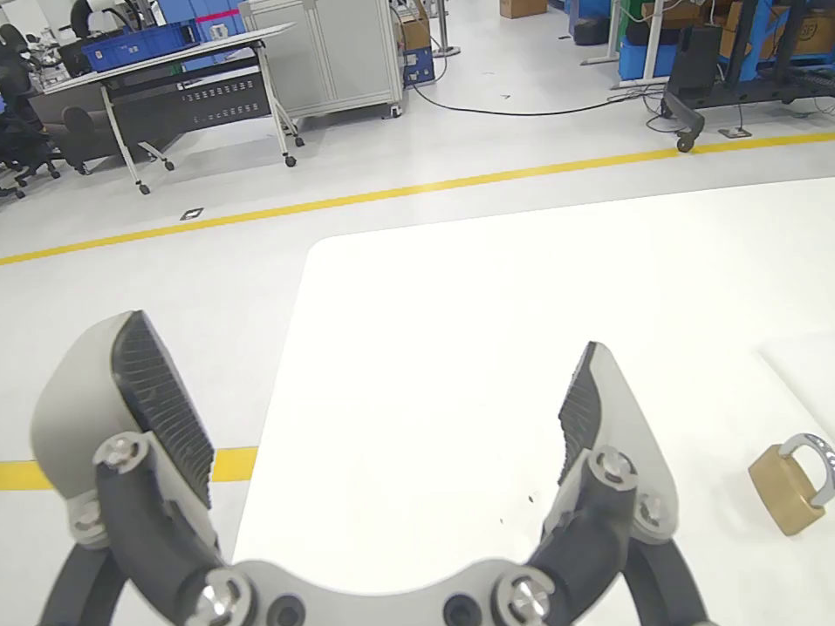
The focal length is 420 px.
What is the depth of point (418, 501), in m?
0.287
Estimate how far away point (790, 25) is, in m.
1.759
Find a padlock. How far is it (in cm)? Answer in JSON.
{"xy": [790, 485], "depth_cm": 22.7}
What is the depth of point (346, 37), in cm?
265.6
